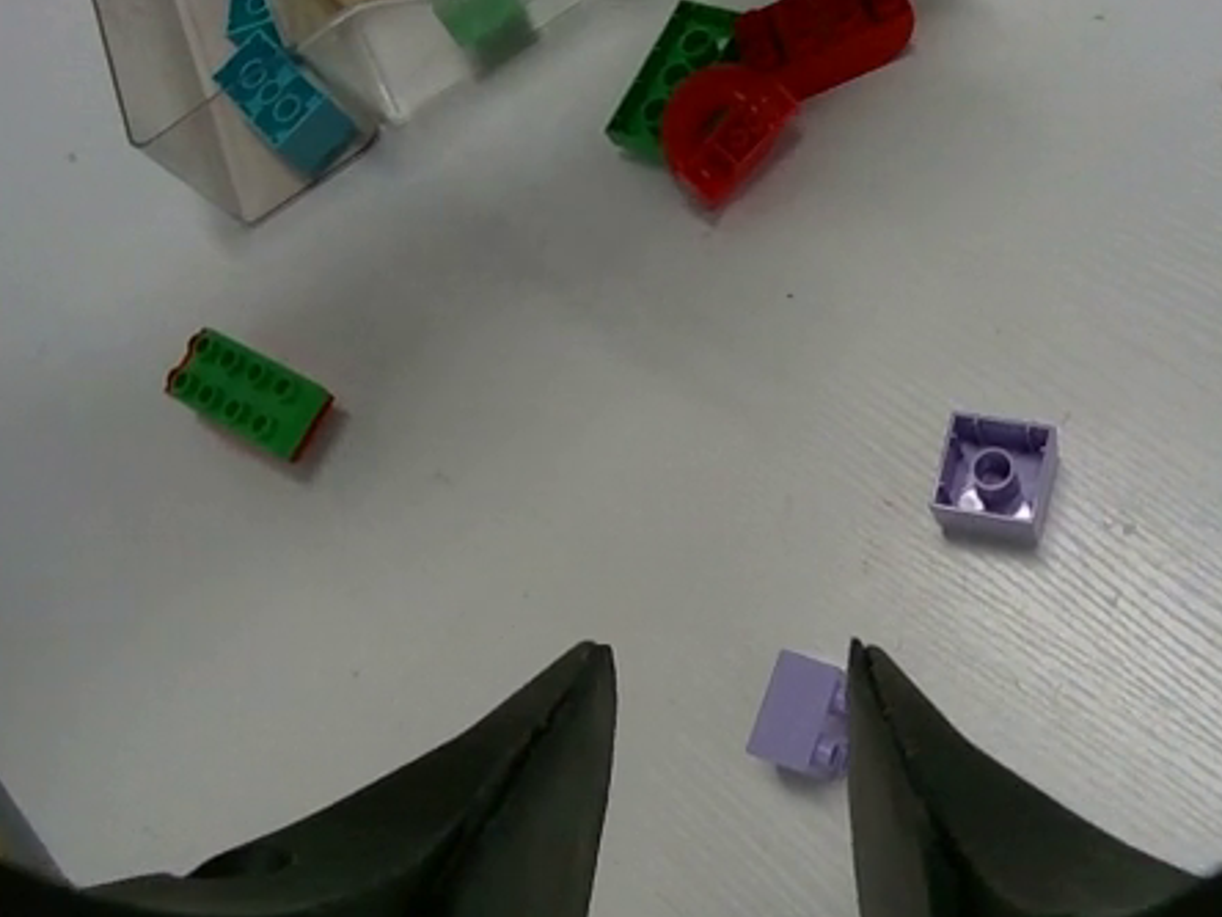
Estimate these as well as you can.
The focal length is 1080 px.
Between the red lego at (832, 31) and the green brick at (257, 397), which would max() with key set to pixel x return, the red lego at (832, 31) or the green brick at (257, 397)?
The red lego
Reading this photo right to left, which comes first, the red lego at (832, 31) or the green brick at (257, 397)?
The red lego
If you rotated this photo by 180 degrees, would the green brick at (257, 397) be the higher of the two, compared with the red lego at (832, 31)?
Yes
